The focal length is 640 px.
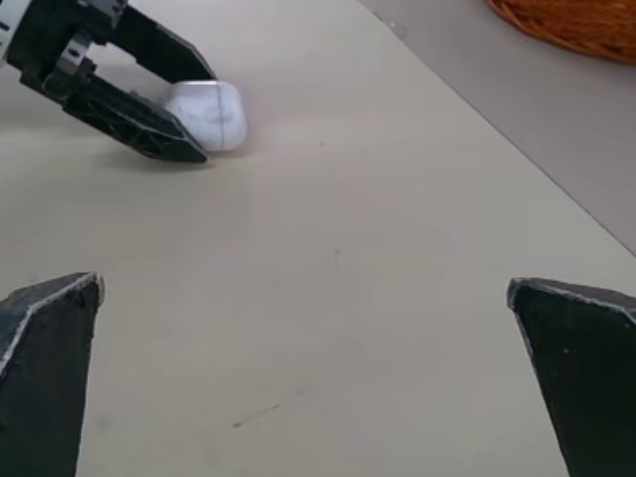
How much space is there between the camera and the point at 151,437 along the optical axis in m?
0.215

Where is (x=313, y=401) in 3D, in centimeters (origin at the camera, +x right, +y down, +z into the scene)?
(-0.2, 6.0, 23.5)

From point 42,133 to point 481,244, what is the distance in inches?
9.15

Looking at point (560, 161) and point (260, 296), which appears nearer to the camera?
point (260, 296)

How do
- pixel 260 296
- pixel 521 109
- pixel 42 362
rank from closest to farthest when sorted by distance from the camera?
1. pixel 42 362
2. pixel 260 296
3. pixel 521 109

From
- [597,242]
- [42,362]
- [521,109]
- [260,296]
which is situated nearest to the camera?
[42,362]

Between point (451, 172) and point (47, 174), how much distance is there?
21.2 cm

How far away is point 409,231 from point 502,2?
0.257 metres

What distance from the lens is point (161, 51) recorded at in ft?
1.140

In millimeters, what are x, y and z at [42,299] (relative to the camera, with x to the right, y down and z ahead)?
(-36, 8, 81)

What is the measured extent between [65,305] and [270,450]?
14.8 centimetres

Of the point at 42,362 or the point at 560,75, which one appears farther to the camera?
the point at 560,75

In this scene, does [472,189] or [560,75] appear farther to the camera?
[560,75]

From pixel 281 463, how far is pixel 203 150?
173 mm

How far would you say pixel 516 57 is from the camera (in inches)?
17.89

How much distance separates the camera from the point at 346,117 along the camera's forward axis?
0.372 meters

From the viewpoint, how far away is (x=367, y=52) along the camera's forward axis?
434 millimetres

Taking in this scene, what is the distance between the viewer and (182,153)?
316 mm

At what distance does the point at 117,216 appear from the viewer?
0.288 metres

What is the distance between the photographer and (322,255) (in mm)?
291

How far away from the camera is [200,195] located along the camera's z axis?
307 millimetres

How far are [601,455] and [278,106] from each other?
0.311 metres

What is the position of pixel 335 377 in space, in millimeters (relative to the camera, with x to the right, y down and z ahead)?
(6, 53, 244)
